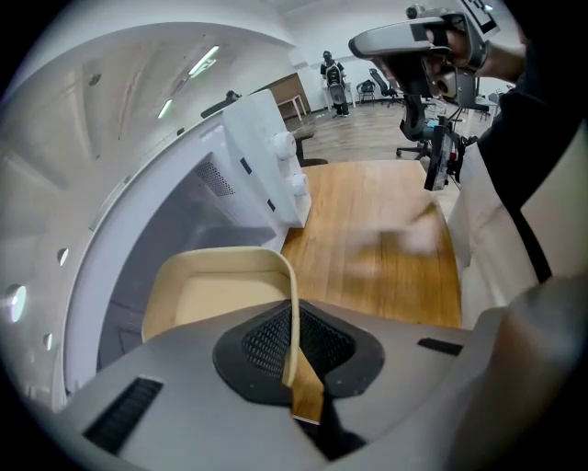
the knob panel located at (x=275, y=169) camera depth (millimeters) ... 188
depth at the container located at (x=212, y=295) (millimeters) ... 139
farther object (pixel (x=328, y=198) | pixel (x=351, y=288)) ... pixel (x=328, y=198)
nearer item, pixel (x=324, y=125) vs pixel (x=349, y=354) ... pixel (x=349, y=354)
